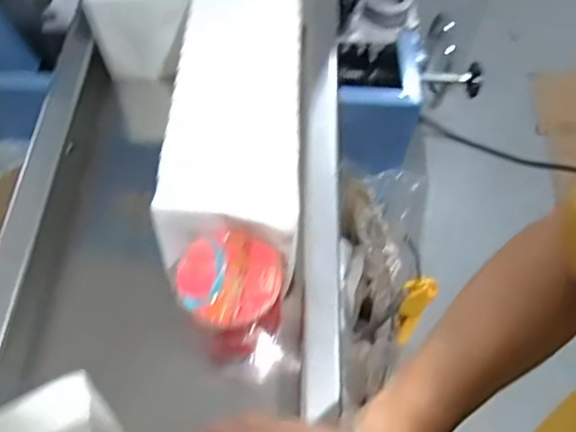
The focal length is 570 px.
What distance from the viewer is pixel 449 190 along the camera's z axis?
5.777 feet

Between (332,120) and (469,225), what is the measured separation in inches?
51.52

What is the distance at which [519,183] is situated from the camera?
172.6cm

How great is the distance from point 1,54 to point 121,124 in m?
0.214

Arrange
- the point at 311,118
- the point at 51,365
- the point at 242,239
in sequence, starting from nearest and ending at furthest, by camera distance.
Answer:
the point at 242,239, the point at 311,118, the point at 51,365

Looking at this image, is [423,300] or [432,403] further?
[423,300]

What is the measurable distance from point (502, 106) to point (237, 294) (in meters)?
1.481

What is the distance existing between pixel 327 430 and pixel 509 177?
151.9 cm

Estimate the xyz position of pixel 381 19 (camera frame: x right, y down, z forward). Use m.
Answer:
(0.148, -0.312, 0.909)

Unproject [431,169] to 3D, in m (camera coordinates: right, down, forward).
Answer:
(0.435, -0.142, 1.729)

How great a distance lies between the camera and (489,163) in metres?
1.712

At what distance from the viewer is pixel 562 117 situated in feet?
6.158

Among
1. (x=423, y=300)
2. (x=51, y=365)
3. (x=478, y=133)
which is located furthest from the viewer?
(x=478, y=133)

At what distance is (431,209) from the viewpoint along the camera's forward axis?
5.880 ft

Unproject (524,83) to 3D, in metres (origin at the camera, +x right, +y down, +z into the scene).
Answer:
(0.766, -0.431, 1.854)

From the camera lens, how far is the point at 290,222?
1.485 ft

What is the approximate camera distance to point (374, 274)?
2.695 feet

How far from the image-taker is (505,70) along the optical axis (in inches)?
70.02

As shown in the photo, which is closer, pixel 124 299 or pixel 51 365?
pixel 51 365

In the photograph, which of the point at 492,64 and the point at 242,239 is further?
the point at 492,64

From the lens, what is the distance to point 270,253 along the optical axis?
1.539 ft

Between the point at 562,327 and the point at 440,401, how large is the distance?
0.097 m

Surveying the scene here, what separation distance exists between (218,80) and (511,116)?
54.56 inches
